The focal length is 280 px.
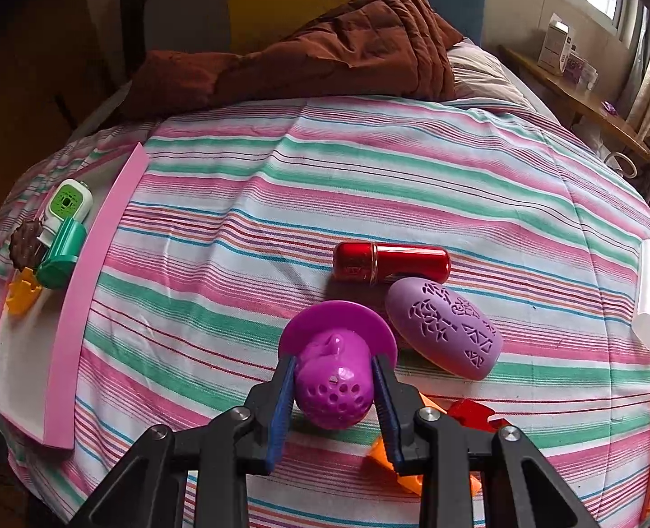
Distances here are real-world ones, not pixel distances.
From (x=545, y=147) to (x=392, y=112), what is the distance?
0.218 m

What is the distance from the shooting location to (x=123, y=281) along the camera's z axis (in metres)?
0.178

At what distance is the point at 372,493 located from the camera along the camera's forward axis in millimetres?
105

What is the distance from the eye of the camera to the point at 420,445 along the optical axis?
0.201 ft

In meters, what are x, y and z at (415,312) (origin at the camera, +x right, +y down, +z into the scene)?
(0.046, 0.025, 0.136)

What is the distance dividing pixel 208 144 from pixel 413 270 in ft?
0.821

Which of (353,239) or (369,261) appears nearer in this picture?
(369,261)

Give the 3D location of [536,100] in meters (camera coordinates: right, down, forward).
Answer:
(0.441, -0.364, 0.385)

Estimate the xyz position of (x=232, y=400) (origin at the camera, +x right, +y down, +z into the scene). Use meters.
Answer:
(-0.052, 0.075, 0.135)

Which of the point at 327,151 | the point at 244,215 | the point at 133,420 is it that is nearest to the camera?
the point at 133,420

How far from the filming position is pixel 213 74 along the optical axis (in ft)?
0.946

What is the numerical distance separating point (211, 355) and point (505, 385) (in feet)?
0.593

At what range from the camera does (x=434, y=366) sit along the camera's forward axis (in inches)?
5.59

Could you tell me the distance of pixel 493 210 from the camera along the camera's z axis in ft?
0.672

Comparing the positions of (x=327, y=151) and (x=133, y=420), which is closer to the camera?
(x=133, y=420)

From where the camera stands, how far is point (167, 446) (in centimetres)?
5.6

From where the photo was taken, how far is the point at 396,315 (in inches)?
5.61

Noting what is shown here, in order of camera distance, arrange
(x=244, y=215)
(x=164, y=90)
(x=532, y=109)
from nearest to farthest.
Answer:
(x=244, y=215) → (x=164, y=90) → (x=532, y=109)

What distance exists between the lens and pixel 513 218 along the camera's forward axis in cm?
19.7

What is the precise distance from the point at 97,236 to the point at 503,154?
403mm

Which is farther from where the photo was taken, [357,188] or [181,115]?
[181,115]

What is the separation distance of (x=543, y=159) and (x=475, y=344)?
0.288 meters

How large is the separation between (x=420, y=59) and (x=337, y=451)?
0.427 metres
